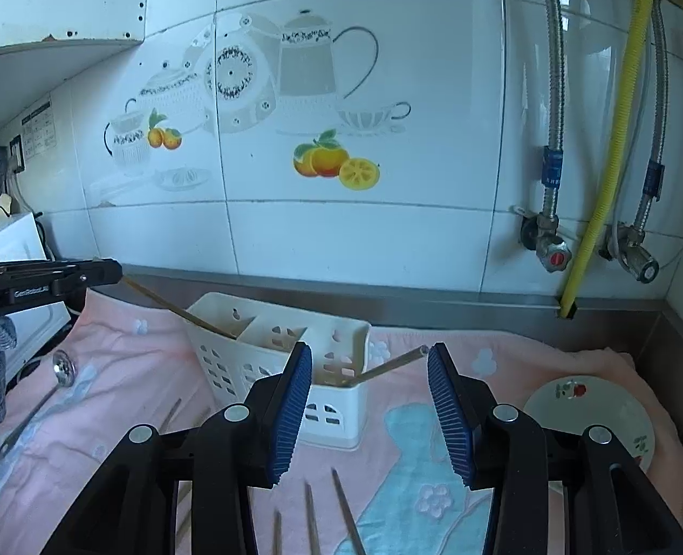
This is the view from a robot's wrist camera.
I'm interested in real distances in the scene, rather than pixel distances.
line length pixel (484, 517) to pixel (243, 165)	47.8 cm
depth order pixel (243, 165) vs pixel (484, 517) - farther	pixel (243, 165)
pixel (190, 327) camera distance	31.4 cm
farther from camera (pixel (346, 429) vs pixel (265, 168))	pixel (265, 168)
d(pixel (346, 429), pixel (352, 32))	41.6 cm
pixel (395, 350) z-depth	41.9 cm
